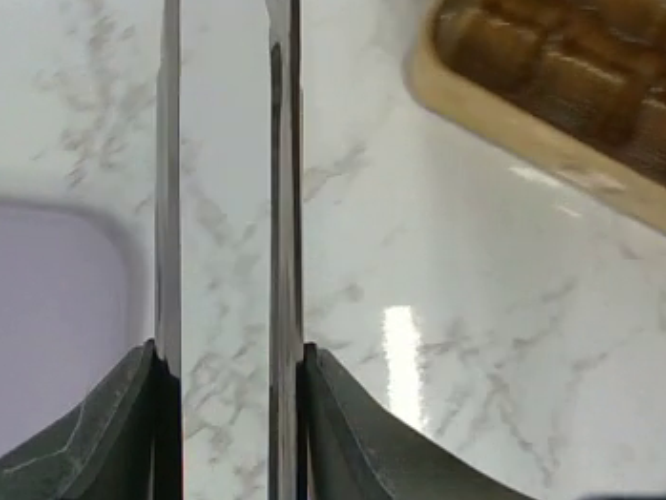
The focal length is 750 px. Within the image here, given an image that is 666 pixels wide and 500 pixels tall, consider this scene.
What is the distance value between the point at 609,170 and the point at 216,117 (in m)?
0.17

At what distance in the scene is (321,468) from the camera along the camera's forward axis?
11.4 cm

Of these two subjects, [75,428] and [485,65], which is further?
[485,65]

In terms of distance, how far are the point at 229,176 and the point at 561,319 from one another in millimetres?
162

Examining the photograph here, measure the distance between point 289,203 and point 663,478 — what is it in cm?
20.5

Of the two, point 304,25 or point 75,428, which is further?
point 304,25

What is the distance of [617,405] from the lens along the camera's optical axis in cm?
34.5

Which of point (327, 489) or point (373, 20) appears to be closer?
point (327, 489)

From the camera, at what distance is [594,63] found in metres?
0.33

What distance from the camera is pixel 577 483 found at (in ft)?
1.13

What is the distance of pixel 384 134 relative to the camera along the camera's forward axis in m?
0.34

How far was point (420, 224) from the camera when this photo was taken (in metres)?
0.34

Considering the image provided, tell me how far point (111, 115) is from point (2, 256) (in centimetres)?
8.5

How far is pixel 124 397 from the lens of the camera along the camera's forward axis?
0.11 m

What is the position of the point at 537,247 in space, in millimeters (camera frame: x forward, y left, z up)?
(344, -89, 1)

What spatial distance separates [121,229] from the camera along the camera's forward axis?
0.34m

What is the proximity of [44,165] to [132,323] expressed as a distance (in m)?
0.09

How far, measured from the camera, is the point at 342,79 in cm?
34.3

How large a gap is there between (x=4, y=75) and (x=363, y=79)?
0.17m

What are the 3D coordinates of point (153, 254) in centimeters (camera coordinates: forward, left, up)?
(34.2, 8.4, -0.2)

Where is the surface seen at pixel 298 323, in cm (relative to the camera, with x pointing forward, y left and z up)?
(33.8, 1.6, -3.3)
